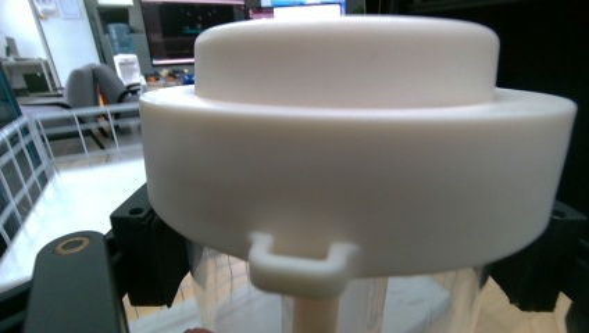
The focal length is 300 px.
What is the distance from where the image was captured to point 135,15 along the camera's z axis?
3.829 meters

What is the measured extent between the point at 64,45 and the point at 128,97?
4.586ft

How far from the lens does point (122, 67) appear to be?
368.3 cm

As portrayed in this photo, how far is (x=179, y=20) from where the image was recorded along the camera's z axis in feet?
5.662

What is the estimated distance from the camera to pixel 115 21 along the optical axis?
3788 millimetres

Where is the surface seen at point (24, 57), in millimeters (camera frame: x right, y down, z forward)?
(-3482, -1409, 3858)

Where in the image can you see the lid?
(357, 160)

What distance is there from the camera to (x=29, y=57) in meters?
3.864

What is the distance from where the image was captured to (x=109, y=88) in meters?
3.092

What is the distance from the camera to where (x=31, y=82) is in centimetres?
395.0

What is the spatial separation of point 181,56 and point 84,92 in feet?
5.204

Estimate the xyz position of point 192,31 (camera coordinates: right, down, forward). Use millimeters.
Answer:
(-599, -795, 1757)

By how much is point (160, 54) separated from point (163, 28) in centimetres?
14.7

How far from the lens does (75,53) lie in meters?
3.755
